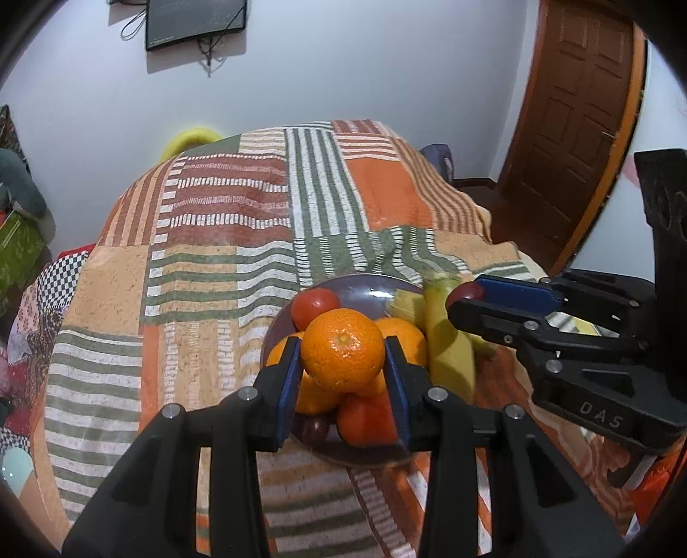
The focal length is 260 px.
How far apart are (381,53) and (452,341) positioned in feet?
4.417

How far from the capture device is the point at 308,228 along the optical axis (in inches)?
14.13

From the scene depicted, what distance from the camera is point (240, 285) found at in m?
0.287

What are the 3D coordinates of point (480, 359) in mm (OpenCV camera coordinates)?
(125, 76, 211)

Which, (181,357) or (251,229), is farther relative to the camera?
(251,229)

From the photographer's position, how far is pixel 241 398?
2.95 inches

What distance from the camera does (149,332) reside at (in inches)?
8.86

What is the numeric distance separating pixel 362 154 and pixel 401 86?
40.06 inches

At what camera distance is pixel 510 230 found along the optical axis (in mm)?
1558

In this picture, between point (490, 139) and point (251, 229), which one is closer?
point (251, 229)

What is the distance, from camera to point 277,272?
0.960 feet

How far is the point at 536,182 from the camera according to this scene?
4.963ft

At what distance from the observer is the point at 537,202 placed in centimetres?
156.1

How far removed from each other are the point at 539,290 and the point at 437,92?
1.574 m

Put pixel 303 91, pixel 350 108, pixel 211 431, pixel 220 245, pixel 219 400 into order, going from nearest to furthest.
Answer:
pixel 211 431 < pixel 219 400 < pixel 220 245 < pixel 303 91 < pixel 350 108

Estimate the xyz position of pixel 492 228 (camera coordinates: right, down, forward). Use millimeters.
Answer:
(969, -315, 1521)

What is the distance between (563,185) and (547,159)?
222mm
